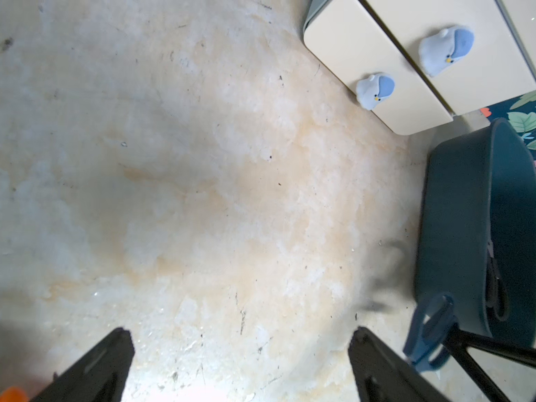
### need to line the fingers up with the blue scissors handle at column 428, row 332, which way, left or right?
For the blue scissors handle at column 428, row 332, it's right.

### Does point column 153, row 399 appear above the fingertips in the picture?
No.

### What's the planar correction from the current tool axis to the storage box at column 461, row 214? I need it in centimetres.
You'd move 22.8 centimetres right and 2.8 centimetres down.

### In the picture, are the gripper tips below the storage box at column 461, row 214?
Yes.

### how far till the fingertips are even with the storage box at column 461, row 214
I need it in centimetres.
15.2 centimetres forward.

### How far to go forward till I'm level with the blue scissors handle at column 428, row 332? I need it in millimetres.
About 63 millimetres along the axis.

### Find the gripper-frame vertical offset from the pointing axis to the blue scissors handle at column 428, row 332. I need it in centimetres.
It's 8.3 centimetres down.

